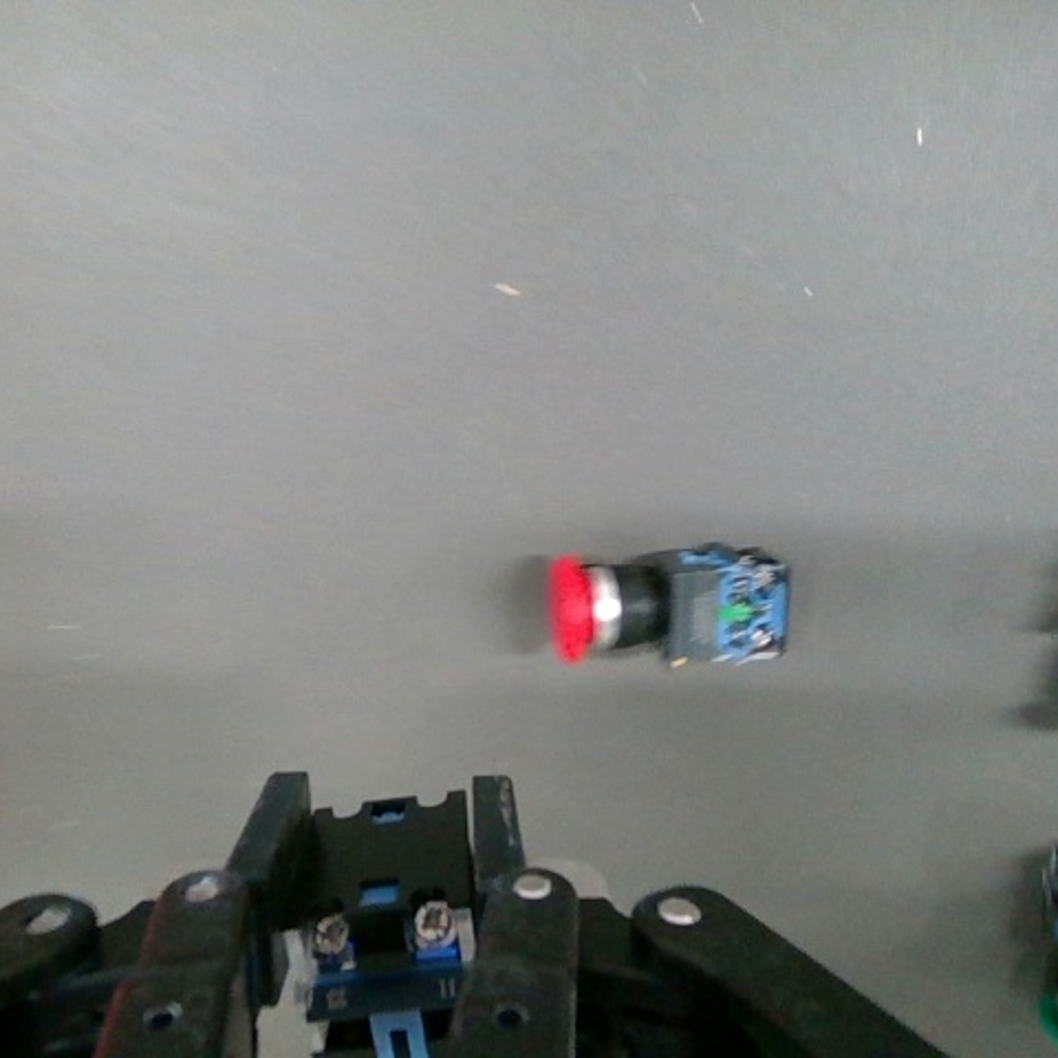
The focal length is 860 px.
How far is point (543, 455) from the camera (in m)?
0.309
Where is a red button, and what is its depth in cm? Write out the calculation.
Location: (671, 609)
Opposite edges: (547, 614), (789, 598)
Span in pixels = √((789 - 547)² + (614 - 598)²) = 243 px
Real span ≈ 8.3 cm
Depth = focal length · real span / span in pixels = 860 · 8.3 / 243 = 29.4 cm
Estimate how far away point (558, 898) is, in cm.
11.5
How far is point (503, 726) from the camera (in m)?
0.334
